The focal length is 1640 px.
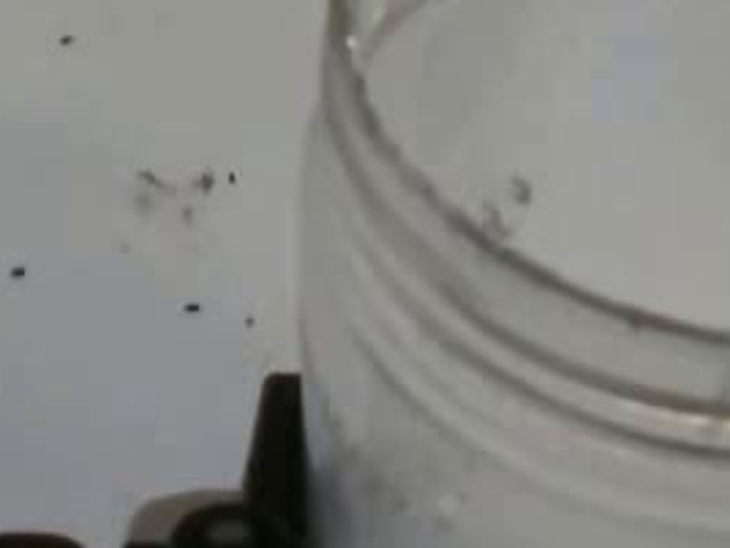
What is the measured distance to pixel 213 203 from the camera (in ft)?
1.157

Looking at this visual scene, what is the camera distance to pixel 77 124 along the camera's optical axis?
36.1 cm

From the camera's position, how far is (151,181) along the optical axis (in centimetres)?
35.4

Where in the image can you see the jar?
(706, 249)

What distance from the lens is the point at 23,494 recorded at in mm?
303

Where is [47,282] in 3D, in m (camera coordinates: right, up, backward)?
(-0.065, -0.002, -0.333)

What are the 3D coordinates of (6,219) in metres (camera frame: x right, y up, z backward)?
(-0.075, 0.011, -0.341)

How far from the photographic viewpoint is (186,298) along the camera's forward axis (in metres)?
0.336

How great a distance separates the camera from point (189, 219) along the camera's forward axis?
34.9 centimetres

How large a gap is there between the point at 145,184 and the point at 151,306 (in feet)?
0.108

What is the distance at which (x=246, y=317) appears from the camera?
0.335m

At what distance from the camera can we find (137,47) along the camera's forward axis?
14.88 inches
